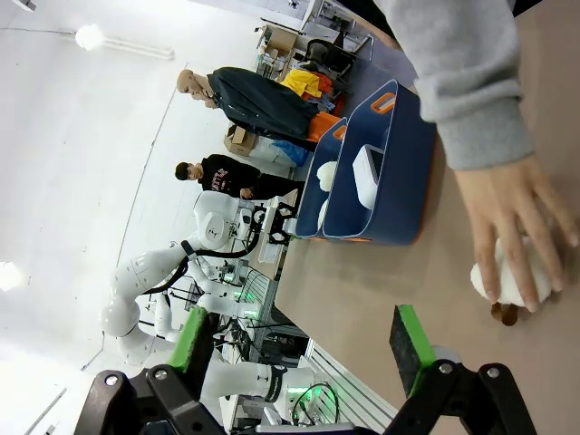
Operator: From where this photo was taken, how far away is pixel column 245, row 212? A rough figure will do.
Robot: approximately 99 cm
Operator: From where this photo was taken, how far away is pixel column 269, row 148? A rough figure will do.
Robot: approximately 509 cm
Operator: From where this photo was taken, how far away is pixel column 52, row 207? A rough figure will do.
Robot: approximately 343 cm
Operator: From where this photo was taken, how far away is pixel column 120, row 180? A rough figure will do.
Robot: approximately 375 cm
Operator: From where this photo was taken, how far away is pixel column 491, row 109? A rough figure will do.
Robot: approximately 22 cm
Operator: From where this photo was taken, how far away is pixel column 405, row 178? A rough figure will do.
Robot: approximately 48 cm
